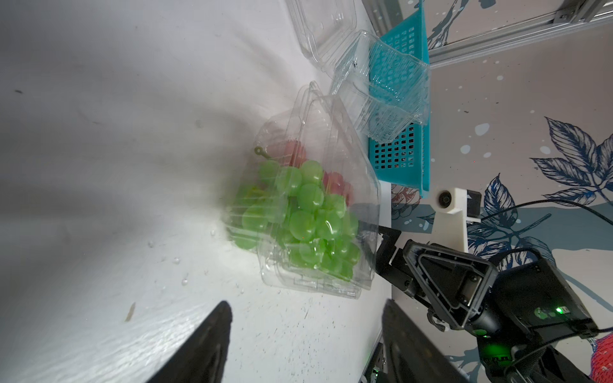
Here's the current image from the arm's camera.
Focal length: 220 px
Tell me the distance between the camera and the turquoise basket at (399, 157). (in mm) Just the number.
418
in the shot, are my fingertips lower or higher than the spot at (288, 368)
higher
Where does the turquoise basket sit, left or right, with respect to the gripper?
right
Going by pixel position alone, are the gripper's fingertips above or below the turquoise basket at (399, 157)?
below
